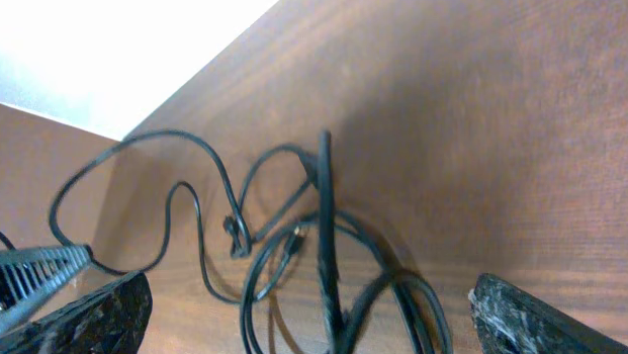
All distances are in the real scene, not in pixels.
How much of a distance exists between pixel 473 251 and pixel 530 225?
34 mm

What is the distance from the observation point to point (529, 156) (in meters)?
0.187

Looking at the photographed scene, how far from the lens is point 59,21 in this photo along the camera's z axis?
563mm

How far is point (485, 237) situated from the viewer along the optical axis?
192 millimetres

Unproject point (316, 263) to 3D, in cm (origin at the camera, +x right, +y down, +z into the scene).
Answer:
(0.2, 7.4, 28.2)

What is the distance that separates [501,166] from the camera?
7.76 inches

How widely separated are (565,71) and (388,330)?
0.624 feet

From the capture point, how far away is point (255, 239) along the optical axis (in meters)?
0.356

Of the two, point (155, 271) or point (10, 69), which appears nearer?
point (155, 271)

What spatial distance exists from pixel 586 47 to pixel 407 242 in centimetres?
15.3

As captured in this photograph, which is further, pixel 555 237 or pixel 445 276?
pixel 445 276

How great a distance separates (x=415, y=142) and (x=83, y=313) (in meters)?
0.223

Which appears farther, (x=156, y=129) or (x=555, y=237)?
(x=156, y=129)

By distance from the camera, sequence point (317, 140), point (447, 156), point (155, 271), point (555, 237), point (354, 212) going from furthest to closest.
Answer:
point (155, 271)
point (317, 140)
point (354, 212)
point (447, 156)
point (555, 237)

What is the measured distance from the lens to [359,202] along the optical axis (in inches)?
10.50

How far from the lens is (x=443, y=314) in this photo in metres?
0.197

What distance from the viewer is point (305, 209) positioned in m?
0.311

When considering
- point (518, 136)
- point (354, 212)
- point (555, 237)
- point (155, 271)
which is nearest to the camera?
point (555, 237)

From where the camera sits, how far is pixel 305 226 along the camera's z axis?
0.305m

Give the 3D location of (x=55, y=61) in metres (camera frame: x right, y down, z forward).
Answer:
(-0.534, -0.239, 0.666)

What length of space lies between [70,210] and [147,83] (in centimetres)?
45.0

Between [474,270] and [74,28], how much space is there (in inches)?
28.46

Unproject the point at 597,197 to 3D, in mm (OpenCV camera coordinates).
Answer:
(139, 10, 161)
